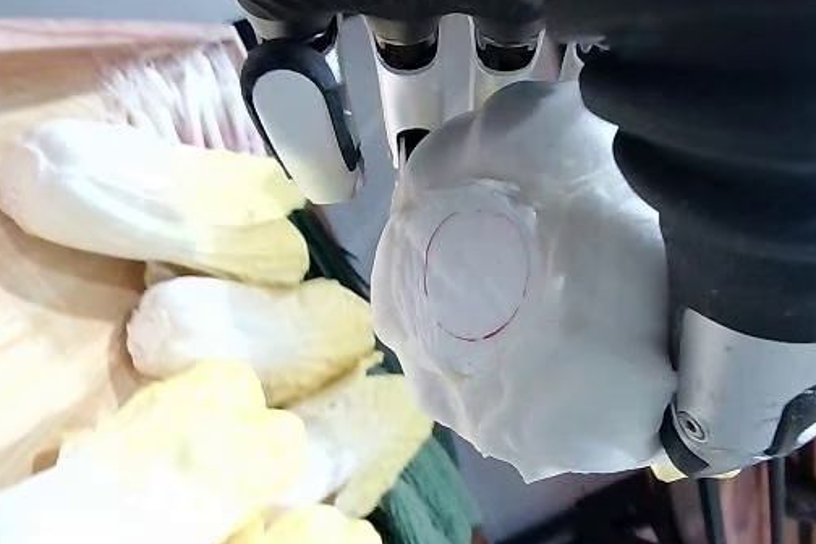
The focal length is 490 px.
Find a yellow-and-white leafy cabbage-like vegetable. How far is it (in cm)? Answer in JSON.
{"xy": [107, 188], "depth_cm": 25.0}
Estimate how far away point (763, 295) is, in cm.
6.7
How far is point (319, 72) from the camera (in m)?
0.102
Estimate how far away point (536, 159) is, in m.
0.098
